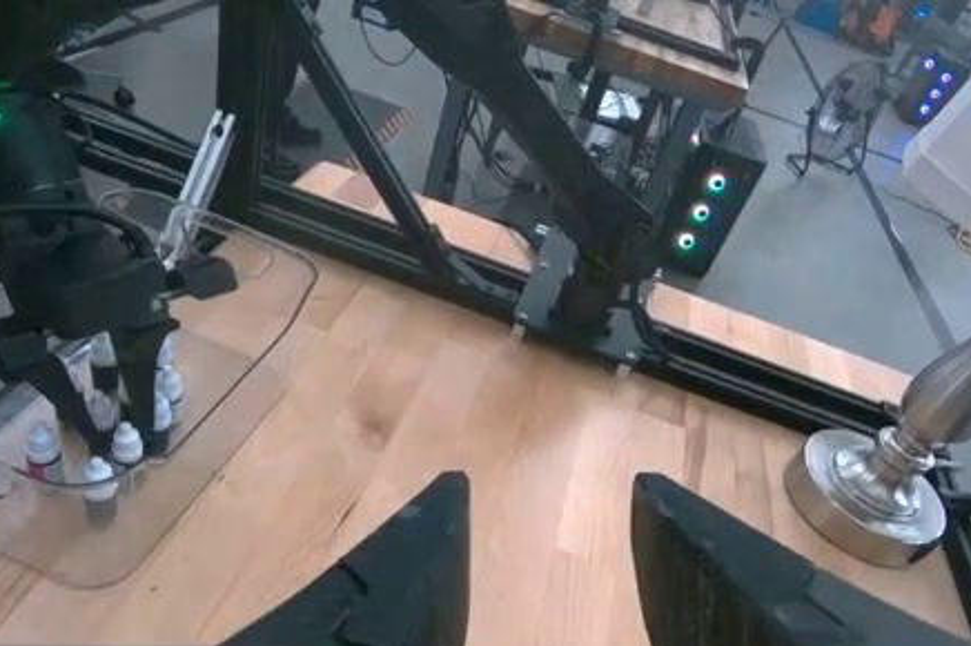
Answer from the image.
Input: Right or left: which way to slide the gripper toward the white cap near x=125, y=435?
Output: left
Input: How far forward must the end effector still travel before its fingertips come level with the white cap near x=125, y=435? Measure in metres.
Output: 0.310
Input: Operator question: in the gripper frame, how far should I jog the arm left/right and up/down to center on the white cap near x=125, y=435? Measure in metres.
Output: 0.224 left, 0.122 down
